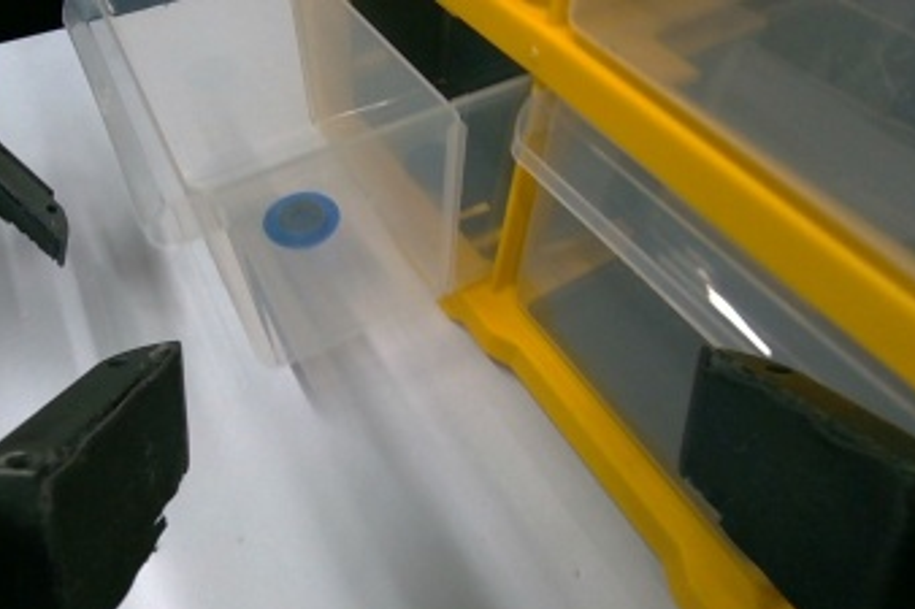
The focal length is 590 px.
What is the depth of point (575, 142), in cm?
14.4
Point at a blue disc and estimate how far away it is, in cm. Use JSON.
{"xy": [301, 217], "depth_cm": 15.0}
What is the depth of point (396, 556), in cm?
18.4
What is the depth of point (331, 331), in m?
0.196
